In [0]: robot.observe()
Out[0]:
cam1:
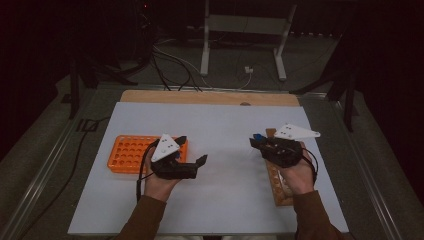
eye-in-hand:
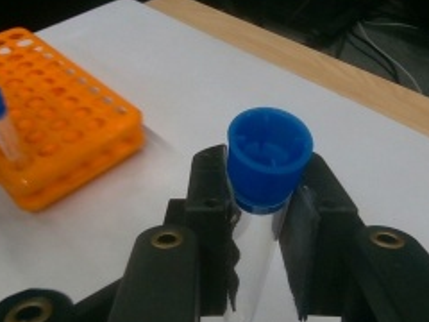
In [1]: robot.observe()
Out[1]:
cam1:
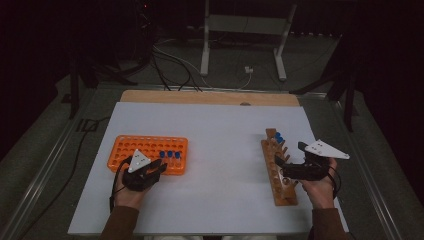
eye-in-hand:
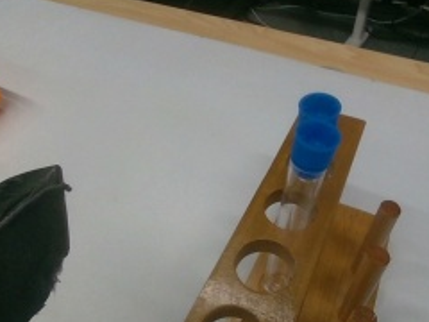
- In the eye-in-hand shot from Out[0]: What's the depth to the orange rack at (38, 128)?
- 33.3cm
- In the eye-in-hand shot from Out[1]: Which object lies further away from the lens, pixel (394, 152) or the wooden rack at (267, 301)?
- Pixel (394, 152)
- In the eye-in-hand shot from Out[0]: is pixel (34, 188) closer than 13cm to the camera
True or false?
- False
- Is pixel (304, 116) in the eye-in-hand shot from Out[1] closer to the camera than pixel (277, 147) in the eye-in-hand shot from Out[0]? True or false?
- False
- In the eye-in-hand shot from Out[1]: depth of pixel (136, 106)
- 36.5cm
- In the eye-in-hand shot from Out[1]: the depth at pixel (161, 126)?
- 34.2cm
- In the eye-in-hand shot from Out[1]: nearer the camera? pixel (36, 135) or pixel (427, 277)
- Pixel (427, 277)
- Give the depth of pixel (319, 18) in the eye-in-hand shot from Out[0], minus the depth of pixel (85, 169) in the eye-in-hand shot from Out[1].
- 128.4cm
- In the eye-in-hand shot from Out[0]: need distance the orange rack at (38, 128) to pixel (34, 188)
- 6.3cm
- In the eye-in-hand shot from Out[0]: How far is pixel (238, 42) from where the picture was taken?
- 56.3cm
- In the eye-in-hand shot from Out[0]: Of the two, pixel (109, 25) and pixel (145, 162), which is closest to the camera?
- Pixel (145, 162)
